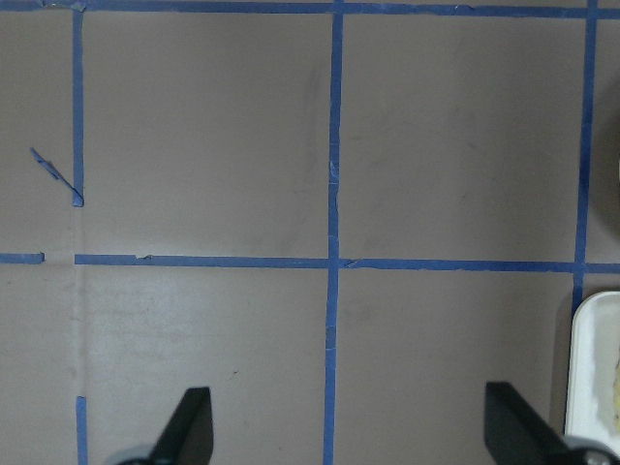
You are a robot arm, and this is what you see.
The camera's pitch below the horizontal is 86°.
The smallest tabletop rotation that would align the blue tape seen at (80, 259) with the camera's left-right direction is 1°.
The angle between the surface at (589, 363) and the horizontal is 2°.
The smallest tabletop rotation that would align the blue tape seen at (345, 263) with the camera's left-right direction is 1°.
